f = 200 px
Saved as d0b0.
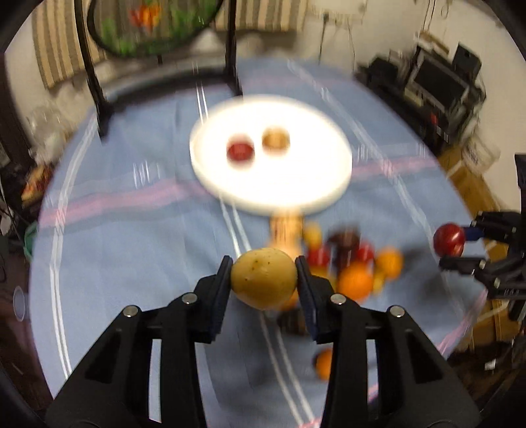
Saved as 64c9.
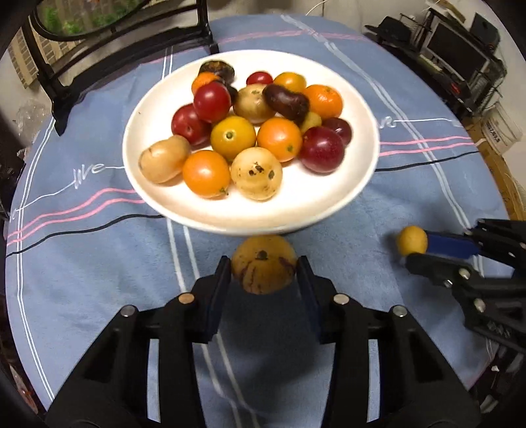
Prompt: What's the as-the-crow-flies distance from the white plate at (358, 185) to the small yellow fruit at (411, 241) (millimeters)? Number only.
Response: 59

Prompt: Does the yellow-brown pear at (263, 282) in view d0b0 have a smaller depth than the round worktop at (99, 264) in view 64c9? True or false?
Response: True

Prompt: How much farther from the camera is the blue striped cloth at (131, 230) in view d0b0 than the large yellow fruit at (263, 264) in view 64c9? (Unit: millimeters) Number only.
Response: 120

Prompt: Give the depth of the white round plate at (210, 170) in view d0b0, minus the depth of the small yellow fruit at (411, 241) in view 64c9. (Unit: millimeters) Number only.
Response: 165

